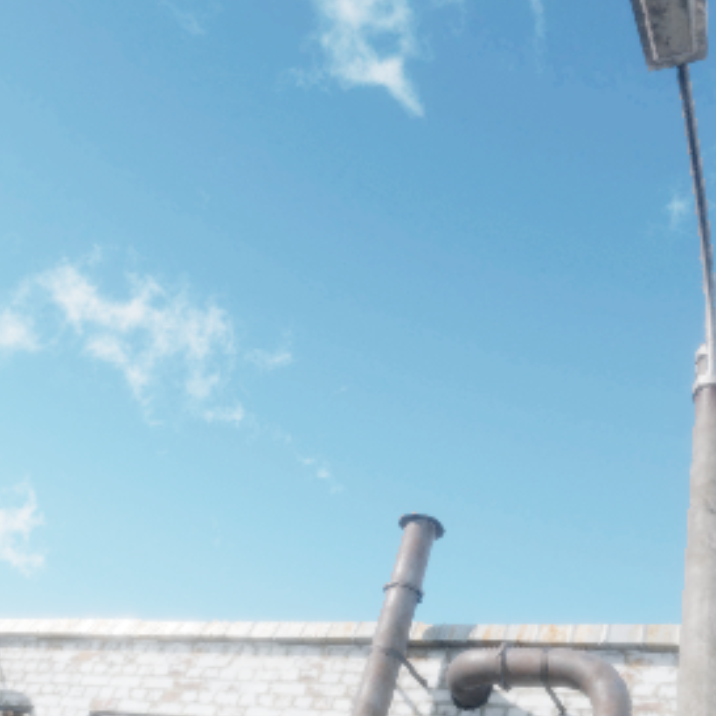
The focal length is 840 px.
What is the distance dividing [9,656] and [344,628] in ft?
28.7

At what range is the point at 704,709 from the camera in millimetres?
3673

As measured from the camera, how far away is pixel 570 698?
42.1 ft

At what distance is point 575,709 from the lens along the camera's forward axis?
12675 millimetres

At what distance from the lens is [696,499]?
4.57 metres

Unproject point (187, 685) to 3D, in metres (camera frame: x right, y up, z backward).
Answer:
(-3.26, -6.65, -16.75)

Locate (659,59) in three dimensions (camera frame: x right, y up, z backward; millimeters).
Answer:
(1873, 1784, -5087)

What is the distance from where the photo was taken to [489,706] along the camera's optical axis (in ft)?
44.0

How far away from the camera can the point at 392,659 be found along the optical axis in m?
13.6

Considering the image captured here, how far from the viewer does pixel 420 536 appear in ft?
49.8

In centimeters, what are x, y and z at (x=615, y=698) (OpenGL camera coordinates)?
(372, -497, -1127)

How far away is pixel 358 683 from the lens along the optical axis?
15.0 meters

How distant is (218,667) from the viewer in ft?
54.8

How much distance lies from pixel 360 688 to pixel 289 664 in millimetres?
2920
